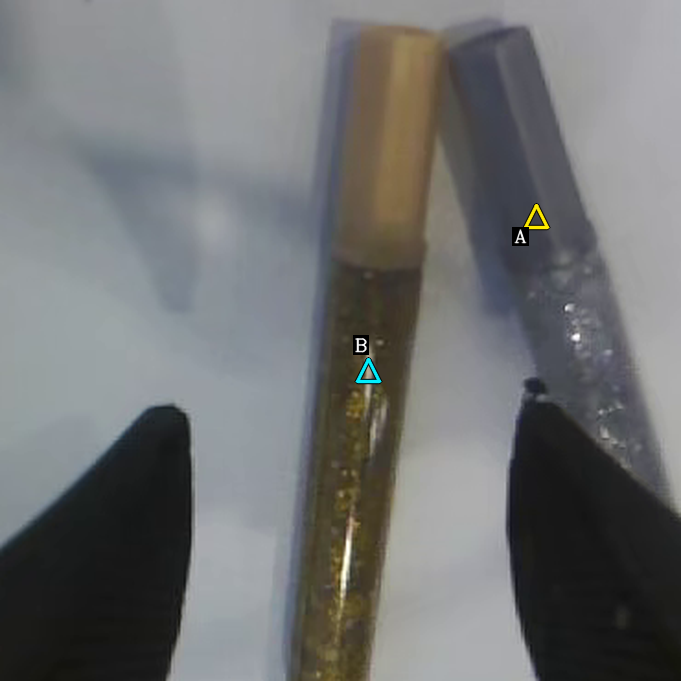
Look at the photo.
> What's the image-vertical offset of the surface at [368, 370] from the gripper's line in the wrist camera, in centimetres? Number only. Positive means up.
0.7
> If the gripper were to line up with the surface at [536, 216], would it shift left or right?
right
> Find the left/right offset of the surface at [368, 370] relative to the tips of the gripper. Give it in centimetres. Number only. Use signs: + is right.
0.3
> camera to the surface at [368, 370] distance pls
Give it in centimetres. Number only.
13.2
